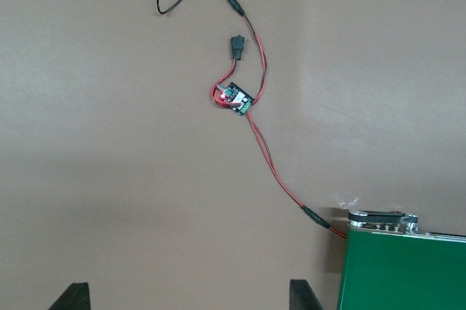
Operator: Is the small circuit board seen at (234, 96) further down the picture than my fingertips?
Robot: Nope
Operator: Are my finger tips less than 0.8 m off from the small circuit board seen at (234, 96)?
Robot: Yep
